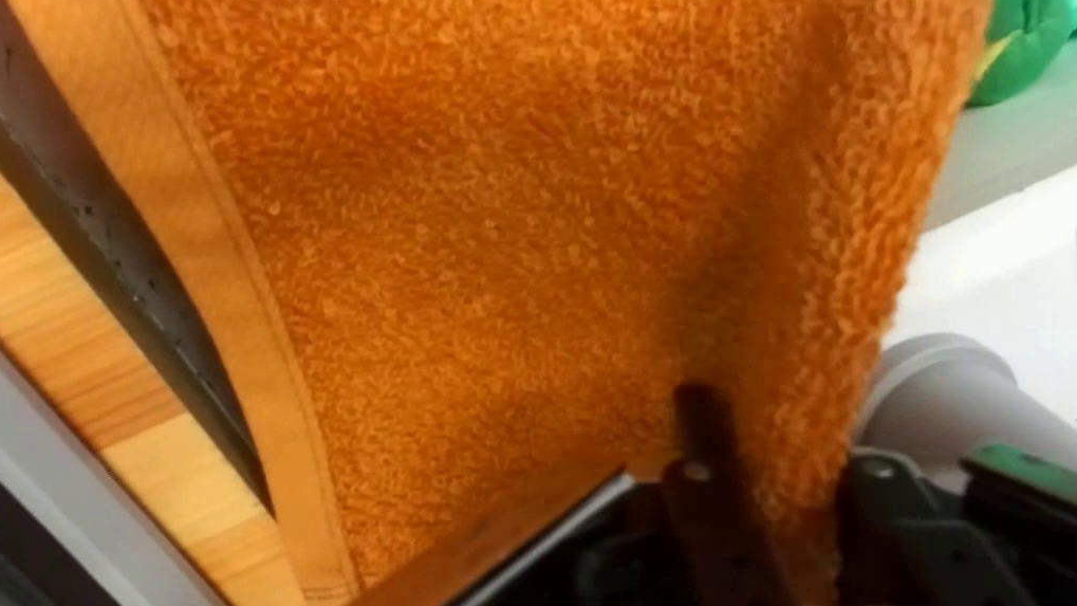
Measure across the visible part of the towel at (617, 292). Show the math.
True span ≈ 12.6 cm
Edges: (190, 292), (896, 292)
Apparent span = 896 - 190 = 706 px
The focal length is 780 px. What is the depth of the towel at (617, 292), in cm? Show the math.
Depth = focal length * true span / apparent span = 780 * 12.6 / 706 = 13.9 cm
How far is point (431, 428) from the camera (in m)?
0.162
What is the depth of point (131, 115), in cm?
13.0
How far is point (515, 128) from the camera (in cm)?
13.9
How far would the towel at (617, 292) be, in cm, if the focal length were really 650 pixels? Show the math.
Depth = focal length * true span / apparent span = 650 * 12.6 / 706 = 11.6 cm
